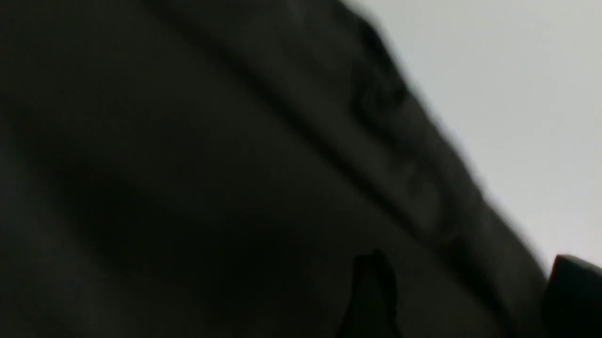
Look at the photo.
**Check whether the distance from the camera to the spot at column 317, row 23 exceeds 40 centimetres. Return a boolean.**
false

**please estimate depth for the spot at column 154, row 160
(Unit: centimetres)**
Depth: 19.7 centimetres.

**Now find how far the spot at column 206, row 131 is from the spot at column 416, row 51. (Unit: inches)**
Close to 4.5 inches.

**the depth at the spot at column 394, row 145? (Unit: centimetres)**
The camera is 21.2 centimetres from the spot at column 394, row 145.

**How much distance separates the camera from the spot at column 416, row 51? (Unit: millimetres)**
222 millimetres from the camera.

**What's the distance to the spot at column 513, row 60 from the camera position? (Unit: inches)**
Its depth is about 9.0 inches.

